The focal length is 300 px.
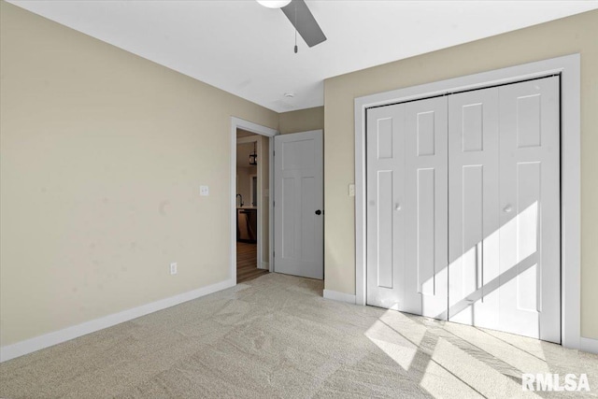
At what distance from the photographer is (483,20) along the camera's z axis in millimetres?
2389

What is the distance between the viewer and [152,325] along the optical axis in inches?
108

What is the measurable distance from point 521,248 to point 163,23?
348 cm

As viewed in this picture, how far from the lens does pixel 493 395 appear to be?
177cm

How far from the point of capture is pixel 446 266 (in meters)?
2.87

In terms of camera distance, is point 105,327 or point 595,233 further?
point 105,327

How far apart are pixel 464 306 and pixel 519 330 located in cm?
43

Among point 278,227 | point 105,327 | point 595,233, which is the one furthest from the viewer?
point 278,227

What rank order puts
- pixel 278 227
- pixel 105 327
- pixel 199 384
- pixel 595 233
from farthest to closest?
1. pixel 278 227
2. pixel 105 327
3. pixel 595 233
4. pixel 199 384

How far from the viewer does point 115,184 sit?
9.18 ft

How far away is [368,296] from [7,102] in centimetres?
351

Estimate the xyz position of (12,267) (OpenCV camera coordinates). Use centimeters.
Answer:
(-207, 49, 219)

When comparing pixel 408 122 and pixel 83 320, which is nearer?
pixel 83 320

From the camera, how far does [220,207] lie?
3912mm

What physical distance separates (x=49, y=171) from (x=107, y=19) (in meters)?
1.28

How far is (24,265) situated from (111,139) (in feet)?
3.95

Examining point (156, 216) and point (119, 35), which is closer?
point (119, 35)

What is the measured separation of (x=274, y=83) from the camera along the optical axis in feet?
12.0

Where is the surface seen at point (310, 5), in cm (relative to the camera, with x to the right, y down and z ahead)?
(8, -140, 219)

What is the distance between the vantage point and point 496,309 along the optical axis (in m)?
2.64

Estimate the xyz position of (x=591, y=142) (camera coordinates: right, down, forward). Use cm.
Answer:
(219, -43, 227)

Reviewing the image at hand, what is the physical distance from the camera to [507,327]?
2592 mm

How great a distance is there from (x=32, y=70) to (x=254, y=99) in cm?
245
